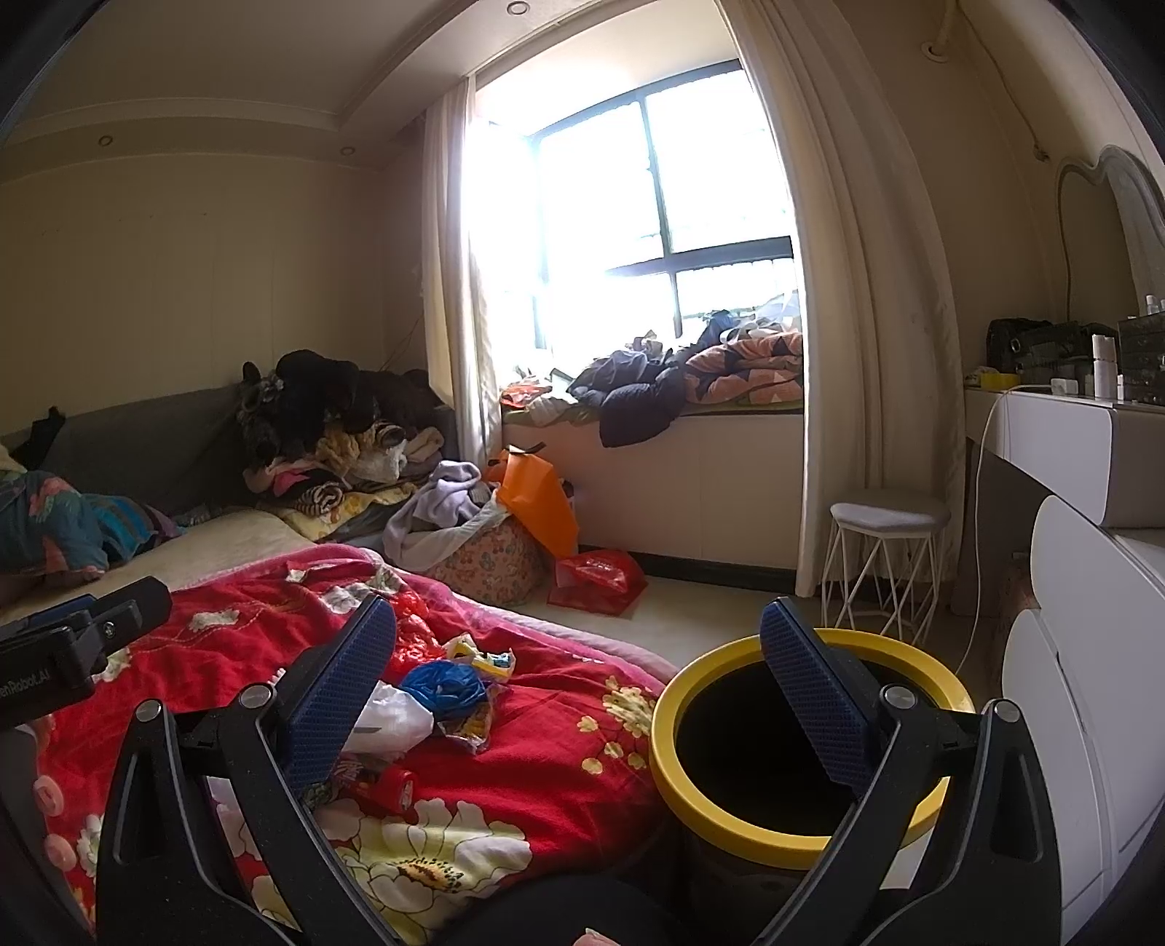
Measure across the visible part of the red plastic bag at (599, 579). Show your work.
True size ≈ 34.3 cm
Endpoints: (554, 571), (643, 588)
Apparent size = √((643 - 554)² + (588 - 571)²) = 91 px
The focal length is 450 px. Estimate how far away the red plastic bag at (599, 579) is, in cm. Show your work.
Distance = focal length × true size / apparent size = 450 × 34.3 / 91 = 169.6 cm
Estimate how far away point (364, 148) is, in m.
2.090
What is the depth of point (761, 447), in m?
1.411
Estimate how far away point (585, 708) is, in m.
0.351
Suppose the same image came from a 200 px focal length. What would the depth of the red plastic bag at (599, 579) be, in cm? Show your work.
Distance = focal length × true size / apparent size = 200 × 34.3 / 91 = 75.4 cm
